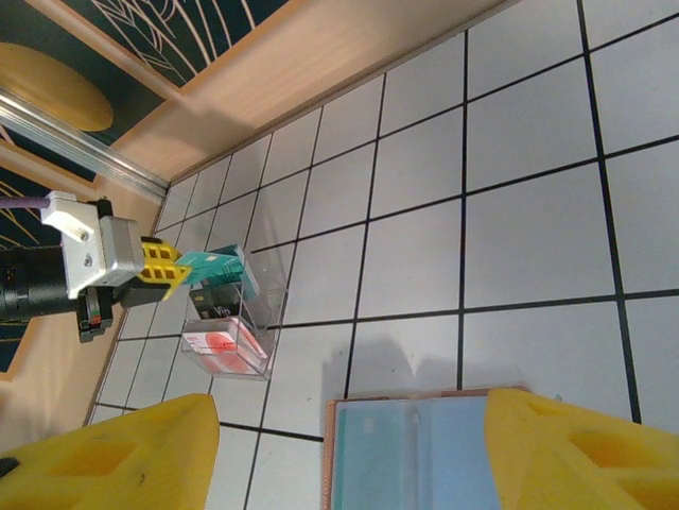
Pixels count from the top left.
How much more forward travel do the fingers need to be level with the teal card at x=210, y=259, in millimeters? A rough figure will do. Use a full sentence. Along the tool axis, the teal card at x=210, y=259 sits beyond the tool tip by 317 mm.
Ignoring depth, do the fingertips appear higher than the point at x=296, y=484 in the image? Yes.
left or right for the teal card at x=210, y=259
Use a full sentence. With respect to the fingers, the teal card at x=210, y=259 is located on the left.
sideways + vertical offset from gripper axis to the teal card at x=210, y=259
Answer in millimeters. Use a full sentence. It's 136 mm left and 120 mm down in the gripper's frame.
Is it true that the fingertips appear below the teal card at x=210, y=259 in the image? Yes.
